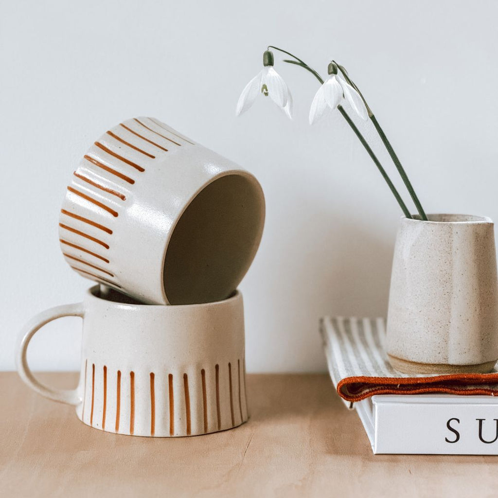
Distance of the small ceramic cup at (152, 365) relative to the mug rim at (156, 306)?
1. 31 millimetres
2. 19 millimetres
=> 1.
Depth-wise, the mug rim at (156, 306) or point (5, 15): which comes first?
1. the mug rim at (156, 306)
2. point (5, 15)
=> 1.
How far into the scene is the small ceramic cup at (152, 365), counting from the camera?
1. 517 millimetres
2. 238 millimetres
=> 1.
Depth of point (204, 315) from the viewer?
1. 342 millimetres
2. 226 millimetres
3. 149 millimetres
4. 520 millimetres
=> 4.
Guess how far point (298, 404) is from the lens.
1. 580 millimetres
2. 927 millimetres
=> 1.
How far is point (132, 3) from me, looking through this camera?
1. 1009 millimetres
2. 614 millimetres
=> 2.
Measure the straight-line distance from point (132, 3) to point (5, 15).
1. 299 millimetres
2. 154 millimetres
3. 41 millimetres
4. 79 millimetres
=> 4.
Kindly provide the distance between point (298, 404) and point (204, 315).
1. 433 millimetres
2. 206 millimetres
3. 98 millimetres
=> 3.
